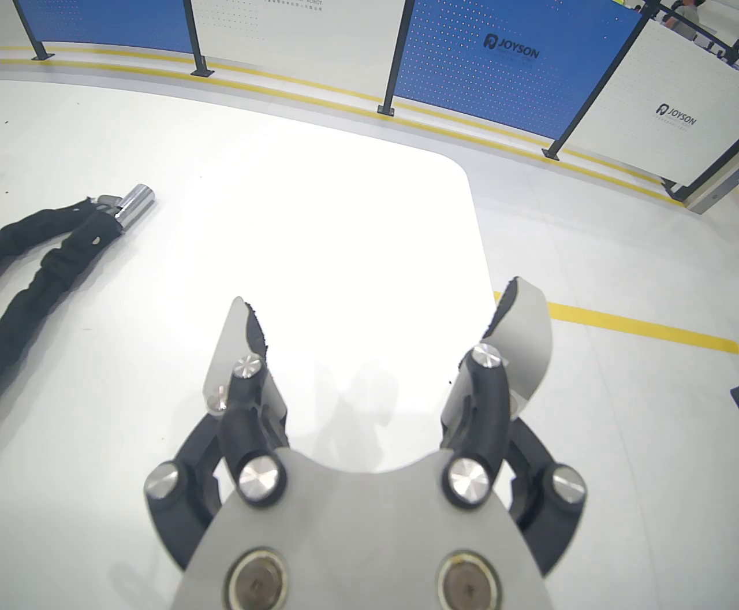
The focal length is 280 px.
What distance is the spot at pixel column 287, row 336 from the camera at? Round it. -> 22 cm
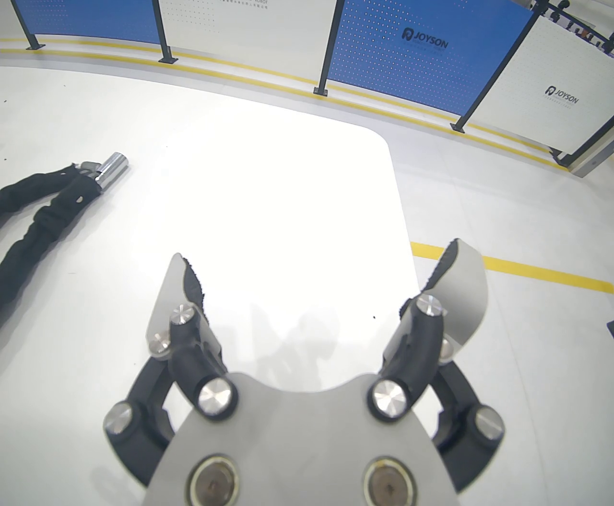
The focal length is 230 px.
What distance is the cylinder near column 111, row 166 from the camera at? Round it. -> 25 cm
